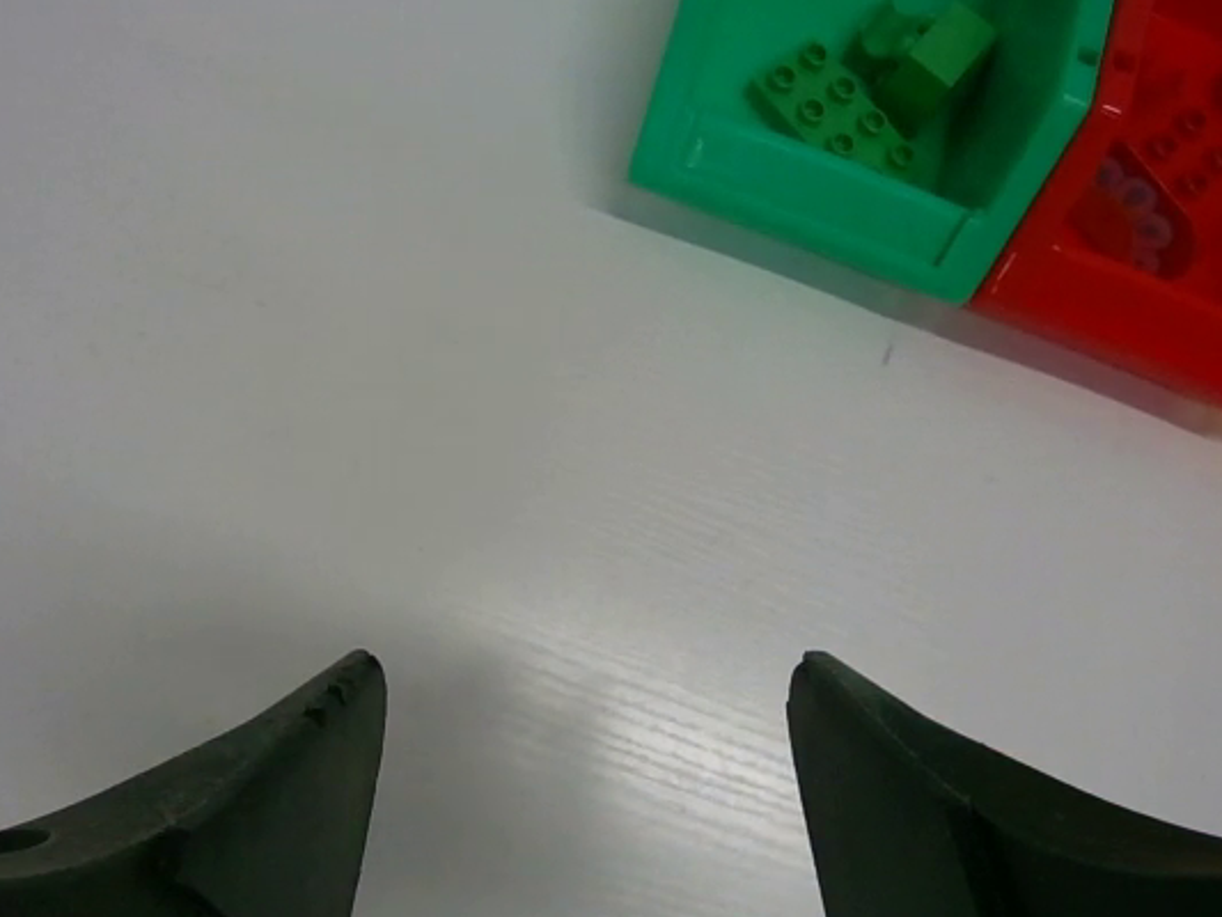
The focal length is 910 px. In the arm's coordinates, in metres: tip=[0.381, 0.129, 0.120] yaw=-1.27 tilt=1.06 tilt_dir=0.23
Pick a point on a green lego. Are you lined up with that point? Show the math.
Green lego: pixel (950, 51)
Going straight down, the gripper lands at: (538, 702)
Gap right in the image ≈ 0.138 m
Gap up in the image ≈ 0.218 m
Image right, in the arm's axes = (cos(yaw), sin(yaw)) = (cos(-1.27), sin(-1.27)) = (0.296, -0.955)
Image up, in the arm's axes = (-sin(yaw), cos(yaw)) = (0.955, 0.296)
Move = gap right × image right + gap up × image up = 0.138 × (0.296, -0.955) + 0.218 × (0.955, 0.296) = (0.249, -0.067) m
New position = tip + move = (0.381, 0.129) + (0.249, -0.067) = (0.630, 0.062) m
Length of the move = √(0.249² + (-0.067)²) = 0.258 m
Lined up (within 0.02 m)? 0.258 ≥ 0.02, so no
